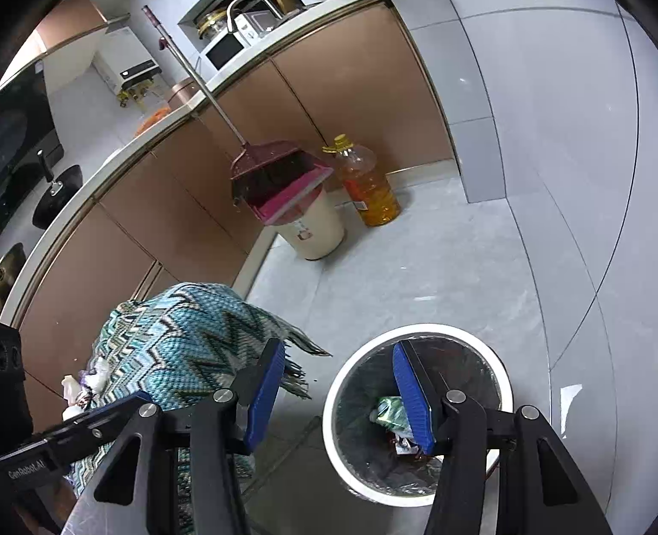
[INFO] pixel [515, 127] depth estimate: 39.2 cm.
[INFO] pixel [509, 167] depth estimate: 57.1 cm.
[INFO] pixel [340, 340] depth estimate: 72.0 cm.
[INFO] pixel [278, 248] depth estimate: 122.8 cm.
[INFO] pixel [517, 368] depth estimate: 42.3 cm.
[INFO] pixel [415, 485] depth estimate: 22.4 cm.
